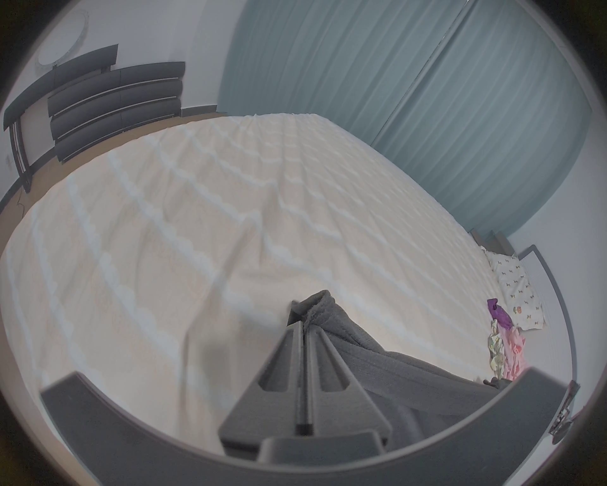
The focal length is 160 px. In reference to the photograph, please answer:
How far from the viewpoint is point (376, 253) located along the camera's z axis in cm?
27.1

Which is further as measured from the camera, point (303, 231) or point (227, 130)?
point (227, 130)

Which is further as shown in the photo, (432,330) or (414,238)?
(414,238)

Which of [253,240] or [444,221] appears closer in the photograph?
[253,240]

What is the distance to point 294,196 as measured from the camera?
0.903 feet

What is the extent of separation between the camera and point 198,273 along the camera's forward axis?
145mm

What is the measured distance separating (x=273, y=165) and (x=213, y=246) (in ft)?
0.717

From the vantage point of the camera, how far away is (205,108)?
55.75 inches

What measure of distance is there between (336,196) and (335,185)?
0.047 meters

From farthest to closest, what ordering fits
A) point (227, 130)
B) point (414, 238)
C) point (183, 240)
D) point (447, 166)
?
point (447, 166) → point (414, 238) → point (227, 130) → point (183, 240)

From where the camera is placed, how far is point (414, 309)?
0.231m

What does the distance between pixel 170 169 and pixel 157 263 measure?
0.167 m

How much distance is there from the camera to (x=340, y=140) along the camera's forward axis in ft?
2.194

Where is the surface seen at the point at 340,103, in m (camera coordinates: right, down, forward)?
(0.295, -1.120, 1.052)

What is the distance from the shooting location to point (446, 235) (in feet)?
1.803

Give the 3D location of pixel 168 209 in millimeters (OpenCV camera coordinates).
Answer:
(-169, -42, 168)

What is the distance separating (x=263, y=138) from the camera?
1.208 feet

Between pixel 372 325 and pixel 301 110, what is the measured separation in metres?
1.641

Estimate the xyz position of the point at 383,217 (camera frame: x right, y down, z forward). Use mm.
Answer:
(192, -60, 365)

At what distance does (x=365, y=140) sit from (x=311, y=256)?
4.465 ft

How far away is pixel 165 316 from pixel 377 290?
254mm

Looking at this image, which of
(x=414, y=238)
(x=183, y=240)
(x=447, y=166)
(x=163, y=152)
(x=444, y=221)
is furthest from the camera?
(x=447, y=166)

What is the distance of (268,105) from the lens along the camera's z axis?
1.290 metres
